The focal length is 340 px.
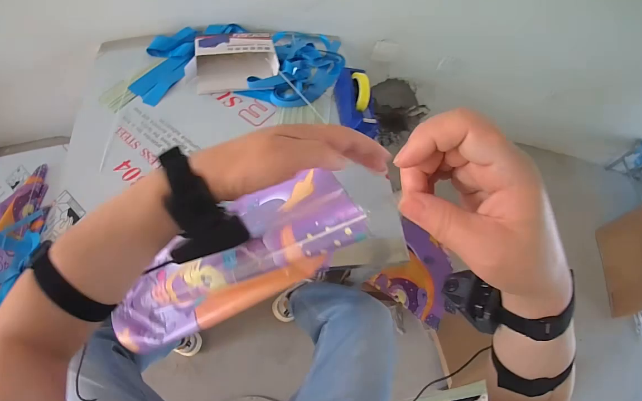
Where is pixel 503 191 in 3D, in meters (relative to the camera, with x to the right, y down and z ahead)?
(0.092, -0.007, 0.155)

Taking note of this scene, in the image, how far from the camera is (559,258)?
6.64 inches

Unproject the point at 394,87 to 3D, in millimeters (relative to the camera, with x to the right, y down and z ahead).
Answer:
(306, -464, 1326)

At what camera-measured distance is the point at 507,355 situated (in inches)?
10.18

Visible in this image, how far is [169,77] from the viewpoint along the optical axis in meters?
0.828

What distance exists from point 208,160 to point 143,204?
58 millimetres

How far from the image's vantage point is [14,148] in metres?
0.999

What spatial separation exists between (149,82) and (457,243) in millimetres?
880

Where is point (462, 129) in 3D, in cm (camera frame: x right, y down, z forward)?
(6.8, -3.5, 15.2)

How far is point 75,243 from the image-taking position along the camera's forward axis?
202mm

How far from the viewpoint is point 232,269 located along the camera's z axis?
314 millimetres

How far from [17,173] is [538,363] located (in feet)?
4.963

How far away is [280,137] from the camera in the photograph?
0.831ft

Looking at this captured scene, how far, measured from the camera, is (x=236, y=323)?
0.972m

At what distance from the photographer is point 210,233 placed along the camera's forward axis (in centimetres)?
28.2
